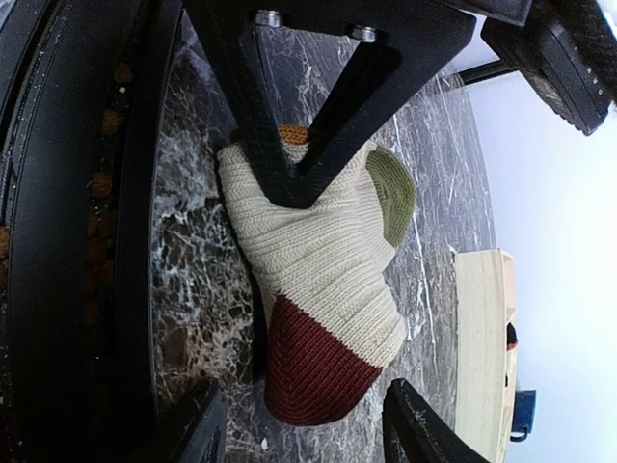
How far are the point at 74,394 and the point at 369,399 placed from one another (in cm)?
15.0

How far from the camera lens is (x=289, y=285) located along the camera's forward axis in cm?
10.1

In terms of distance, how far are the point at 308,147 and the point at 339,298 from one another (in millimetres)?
48

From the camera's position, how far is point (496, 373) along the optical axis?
10.77 inches

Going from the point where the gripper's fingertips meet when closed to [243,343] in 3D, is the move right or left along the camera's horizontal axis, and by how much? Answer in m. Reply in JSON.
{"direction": "left", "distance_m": 0.020}

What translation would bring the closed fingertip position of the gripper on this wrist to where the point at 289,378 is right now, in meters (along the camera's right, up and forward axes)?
(-0.003, 0.007, 0.001)

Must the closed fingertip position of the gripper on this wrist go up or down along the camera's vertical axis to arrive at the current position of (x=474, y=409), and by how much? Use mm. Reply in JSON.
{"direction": "down", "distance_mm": 136}

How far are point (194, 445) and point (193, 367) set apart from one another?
0.105 ft

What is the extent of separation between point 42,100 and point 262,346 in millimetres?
109

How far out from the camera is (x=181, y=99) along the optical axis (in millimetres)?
103

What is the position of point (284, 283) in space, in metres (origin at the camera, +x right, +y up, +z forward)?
(-0.005, -0.016, 0.102)

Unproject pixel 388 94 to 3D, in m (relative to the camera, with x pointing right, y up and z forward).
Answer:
(0.022, 0.035, 0.076)

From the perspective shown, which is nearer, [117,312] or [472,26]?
[472,26]

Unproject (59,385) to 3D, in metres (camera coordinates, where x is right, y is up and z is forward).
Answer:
(-0.061, -0.039, 0.062)

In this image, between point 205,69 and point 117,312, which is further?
point 205,69

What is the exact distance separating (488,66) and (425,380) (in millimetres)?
769

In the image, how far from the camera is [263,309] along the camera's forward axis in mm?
119

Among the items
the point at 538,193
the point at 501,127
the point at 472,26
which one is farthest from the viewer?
the point at 501,127

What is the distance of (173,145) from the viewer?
0.324 ft

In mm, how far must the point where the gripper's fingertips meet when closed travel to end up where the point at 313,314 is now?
27

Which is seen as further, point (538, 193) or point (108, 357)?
point (538, 193)

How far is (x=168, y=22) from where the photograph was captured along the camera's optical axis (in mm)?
100

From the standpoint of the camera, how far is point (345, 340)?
95 millimetres

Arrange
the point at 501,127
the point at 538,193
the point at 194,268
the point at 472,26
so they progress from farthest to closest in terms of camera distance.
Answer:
the point at 501,127 > the point at 538,193 > the point at 194,268 > the point at 472,26

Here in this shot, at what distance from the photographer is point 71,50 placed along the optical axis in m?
0.07

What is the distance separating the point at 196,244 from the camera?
4.00 inches

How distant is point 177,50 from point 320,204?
7.7 cm
